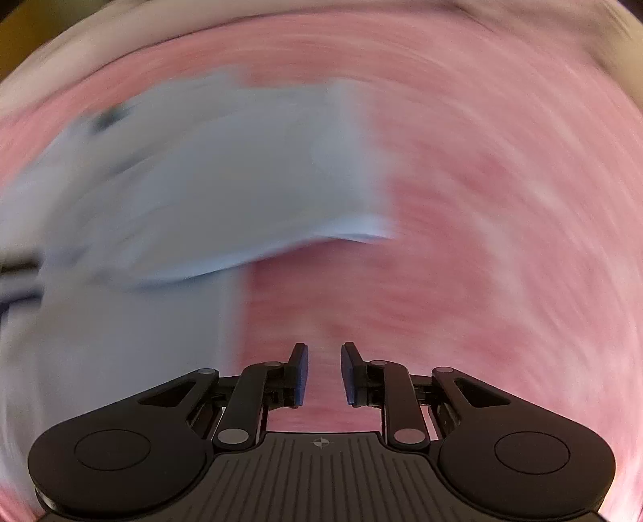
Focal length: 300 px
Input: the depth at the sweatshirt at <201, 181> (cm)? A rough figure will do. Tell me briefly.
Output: From where the picture was taken, the sweatshirt at <201, 181> is about 25 cm away.
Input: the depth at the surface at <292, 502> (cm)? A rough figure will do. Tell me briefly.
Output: From where the picture was taken, the surface at <292, 502> is about 4 cm away.
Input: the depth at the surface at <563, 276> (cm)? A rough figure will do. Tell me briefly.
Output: From where the picture was taken, the surface at <563, 276> is about 19 cm away.
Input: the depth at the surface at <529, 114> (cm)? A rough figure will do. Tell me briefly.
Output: From where the picture was taken, the surface at <529, 114> is about 28 cm away.
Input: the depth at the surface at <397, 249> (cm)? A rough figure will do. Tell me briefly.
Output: From where the picture was taken, the surface at <397, 249> is about 21 cm away.
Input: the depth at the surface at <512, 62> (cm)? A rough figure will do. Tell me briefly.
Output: From where the picture was taken, the surface at <512, 62> is about 33 cm away.
